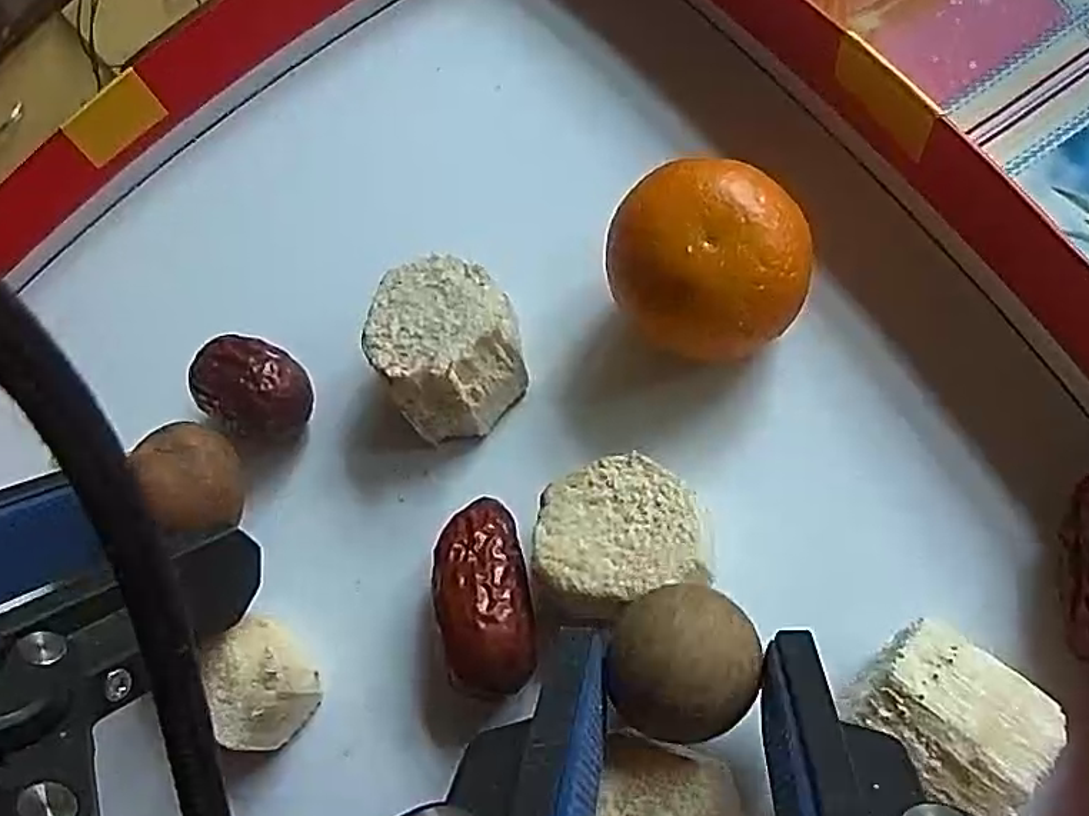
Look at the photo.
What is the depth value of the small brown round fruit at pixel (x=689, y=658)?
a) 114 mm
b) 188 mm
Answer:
a) 114 mm
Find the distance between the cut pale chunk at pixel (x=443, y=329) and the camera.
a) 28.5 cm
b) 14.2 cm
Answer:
b) 14.2 cm
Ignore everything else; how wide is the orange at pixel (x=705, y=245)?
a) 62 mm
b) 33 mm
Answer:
b) 33 mm
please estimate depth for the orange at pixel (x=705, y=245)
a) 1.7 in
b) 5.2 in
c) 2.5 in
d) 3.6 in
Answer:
b) 5.2 in
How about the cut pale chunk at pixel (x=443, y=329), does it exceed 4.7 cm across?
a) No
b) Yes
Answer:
a) No
